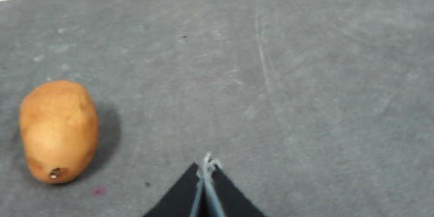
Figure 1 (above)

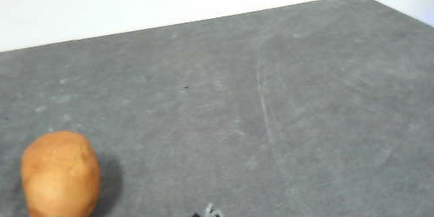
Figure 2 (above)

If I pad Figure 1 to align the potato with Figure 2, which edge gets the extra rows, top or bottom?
top
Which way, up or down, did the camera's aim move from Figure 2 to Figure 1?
down
